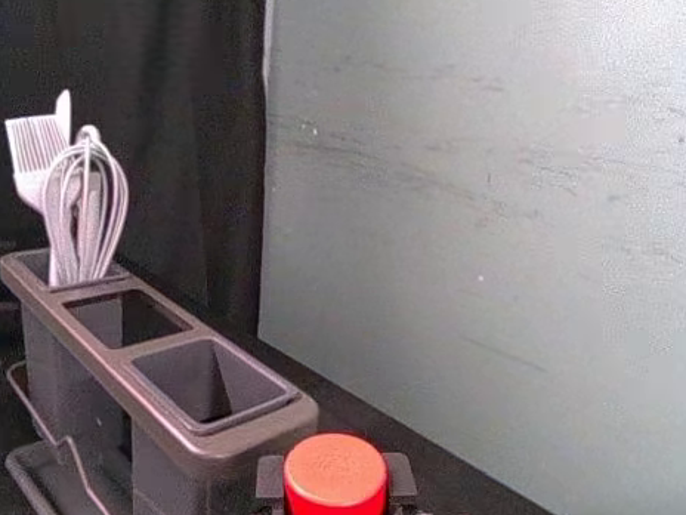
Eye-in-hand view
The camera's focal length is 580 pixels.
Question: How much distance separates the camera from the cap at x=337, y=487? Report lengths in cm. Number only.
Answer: 13.7

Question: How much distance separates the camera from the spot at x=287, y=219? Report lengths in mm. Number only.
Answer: 1012

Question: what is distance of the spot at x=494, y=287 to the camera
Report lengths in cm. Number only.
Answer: 77.6

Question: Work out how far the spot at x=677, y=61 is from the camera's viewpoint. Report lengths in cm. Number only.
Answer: 59.8

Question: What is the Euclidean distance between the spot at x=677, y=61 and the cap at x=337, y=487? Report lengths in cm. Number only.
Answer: 61.7

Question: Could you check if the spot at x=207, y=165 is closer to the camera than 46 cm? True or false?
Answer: False

